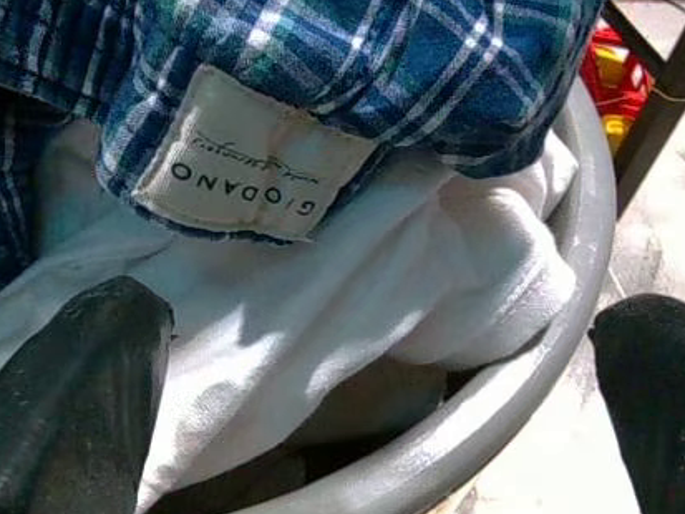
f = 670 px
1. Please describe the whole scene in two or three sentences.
A round grey tub or basket holds a blue plaid garment with a cream label, lying on top of crumpled white cloth. Two dark gripper fingers reach in from the lower left and right. Bright sunlight falls on the pale floor, and something red and yellow is visible in the upper right corner.
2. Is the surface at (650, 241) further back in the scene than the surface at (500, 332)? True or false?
True
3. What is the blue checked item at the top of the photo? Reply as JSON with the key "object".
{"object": "plaid garment"}
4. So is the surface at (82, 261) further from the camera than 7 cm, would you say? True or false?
True
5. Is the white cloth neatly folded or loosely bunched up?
The white cloth is loosely bunched up.
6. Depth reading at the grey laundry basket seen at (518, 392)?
15.1 cm
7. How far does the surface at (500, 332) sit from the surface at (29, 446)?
11.3 cm
